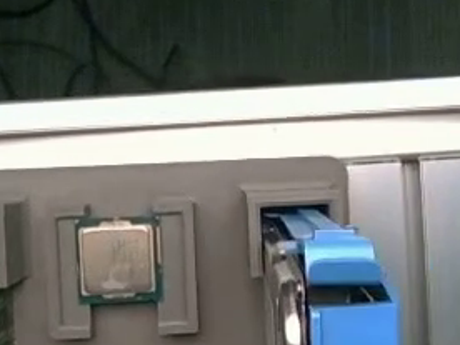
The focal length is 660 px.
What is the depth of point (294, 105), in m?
0.310
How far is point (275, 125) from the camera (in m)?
0.310
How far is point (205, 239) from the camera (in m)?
0.299
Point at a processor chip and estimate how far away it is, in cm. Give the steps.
Pixel: (117, 249)
Endpoints: (116, 219), (120, 302)
Apparent span = sqrt((120 - 116)^2 + (302 - 219)^2) = 83 px
True span: about 3.7 cm
Depth = focal length * true span / apparent span = 660 * 3.7 / 83 = 29.4 cm
